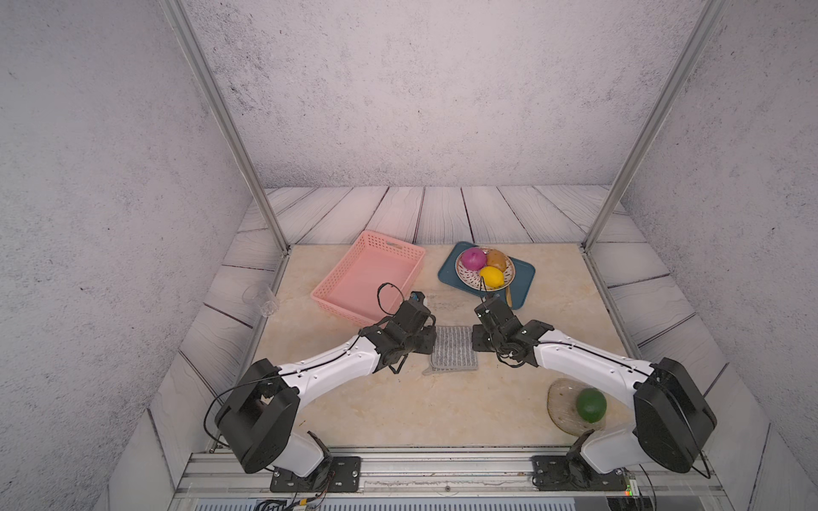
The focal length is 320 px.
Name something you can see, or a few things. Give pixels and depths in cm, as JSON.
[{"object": "clear plastic cup", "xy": [261, 296], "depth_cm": 104.8}, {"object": "purple onion", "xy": [472, 259], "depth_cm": 110.9}, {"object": "teal rectangular tray", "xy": [448, 273], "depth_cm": 114.3}, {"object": "brown round fruit", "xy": [493, 257], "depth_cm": 112.5}]
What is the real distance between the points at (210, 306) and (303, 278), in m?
0.339
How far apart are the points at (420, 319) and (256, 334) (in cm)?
66.4
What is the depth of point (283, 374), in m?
0.464
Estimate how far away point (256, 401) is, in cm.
48.6
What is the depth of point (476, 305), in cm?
106.3
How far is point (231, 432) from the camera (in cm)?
45.0
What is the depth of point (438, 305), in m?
1.064
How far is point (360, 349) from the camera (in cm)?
57.5
